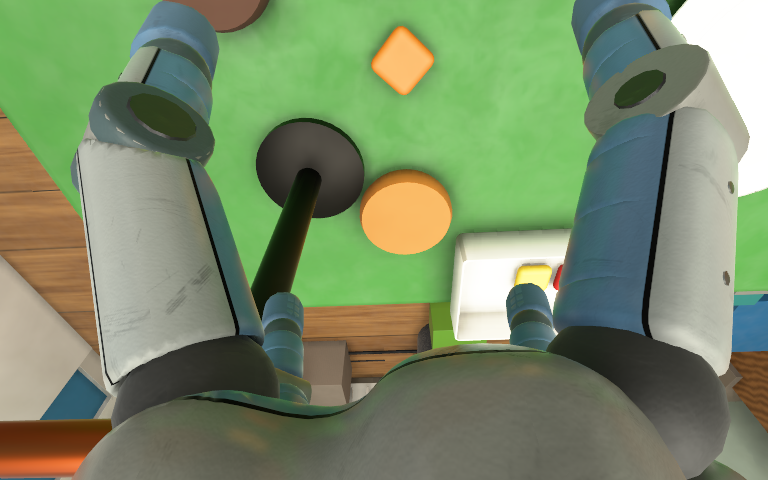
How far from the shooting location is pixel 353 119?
370 mm

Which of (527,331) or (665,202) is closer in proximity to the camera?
(665,202)

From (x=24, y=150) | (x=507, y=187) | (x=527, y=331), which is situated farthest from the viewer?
(x=24, y=150)

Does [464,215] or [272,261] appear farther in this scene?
[464,215]

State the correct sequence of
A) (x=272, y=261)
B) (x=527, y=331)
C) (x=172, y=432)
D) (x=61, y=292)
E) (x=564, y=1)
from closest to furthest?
1. (x=172, y=432)
2. (x=527, y=331)
3. (x=272, y=261)
4. (x=564, y=1)
5. (x=61, y=292)

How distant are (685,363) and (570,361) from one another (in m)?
0.022

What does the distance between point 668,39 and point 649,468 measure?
8.1 centimetres

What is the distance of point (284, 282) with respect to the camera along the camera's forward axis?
257 millimetres

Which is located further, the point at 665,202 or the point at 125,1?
the point at 125,1

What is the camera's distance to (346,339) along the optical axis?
6.382 feet

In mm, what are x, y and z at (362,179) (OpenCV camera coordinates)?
(-24, -68, 400)

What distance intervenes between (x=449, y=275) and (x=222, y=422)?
0.485 metres

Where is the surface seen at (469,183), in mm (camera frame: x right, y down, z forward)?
(100, -66, 417)

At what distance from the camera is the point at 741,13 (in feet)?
0.999

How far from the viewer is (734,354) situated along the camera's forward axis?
5.885ft

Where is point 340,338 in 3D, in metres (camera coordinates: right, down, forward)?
(-0.238, 0.538, 1.940)

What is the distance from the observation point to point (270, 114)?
0.367m

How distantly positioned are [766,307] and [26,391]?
10.610 ft

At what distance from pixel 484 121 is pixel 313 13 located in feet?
0.630

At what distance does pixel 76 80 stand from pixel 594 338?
47.6cm

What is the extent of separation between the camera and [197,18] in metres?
0.107

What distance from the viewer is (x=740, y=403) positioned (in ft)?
6.446

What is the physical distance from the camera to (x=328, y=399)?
1.839 meters
